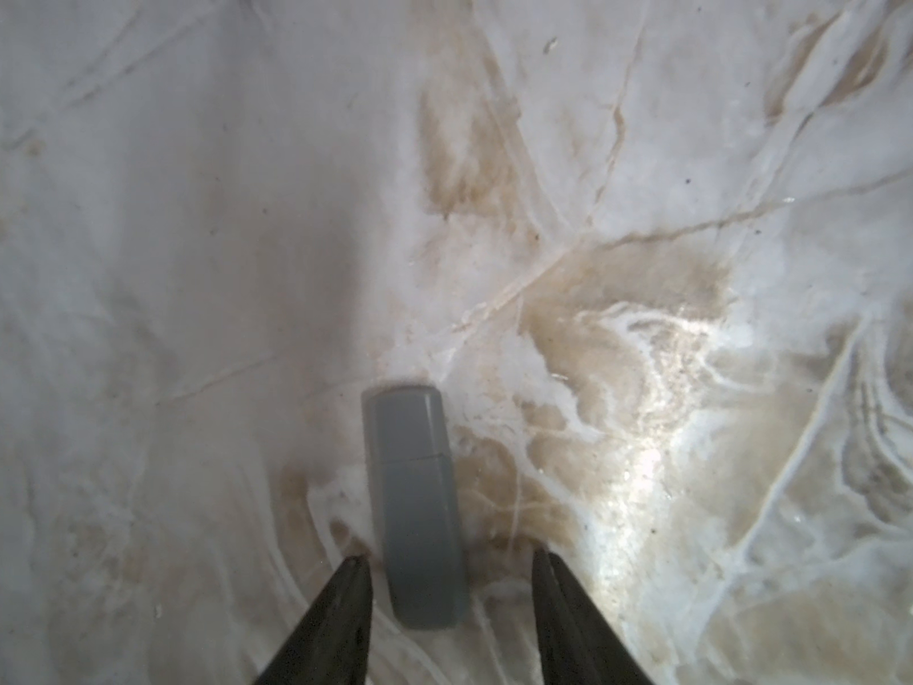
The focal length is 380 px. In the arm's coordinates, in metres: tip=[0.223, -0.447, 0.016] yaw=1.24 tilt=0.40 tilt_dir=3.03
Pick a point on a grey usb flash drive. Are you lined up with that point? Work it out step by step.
Grey usb flash drive: at (416, 504)
Spot straight below the gripper: (455, 569)
Gap right in the image ~ -0.009 m
Gap up in the image ~ 0.017 m
Image right, in the arm's axes = (cos(yaw), sin(yaw)) = (cos(1.24), sin(1.24)) = (0.325, 0.946)
Image up, in the arm's axes = (-sin(yaw), cos(yaw)) = (-0.946, 0.325)
Move = gap right * image right + gap up * image up = -0.009 * (0.325, 0.946) + 0.017 * (-0.946, 0.325) = (-0.019, -0.003) m
New position = tip + move = (0.223, -0.447) + (-0.019, -0.003) = (0.204, -0.450) m
Length of the move = sqrt((-0.019)**2 + (-0.003)**2) = 0.019 m
Lined up (within 0.02 m)? 0.019 < 0.02, so yes
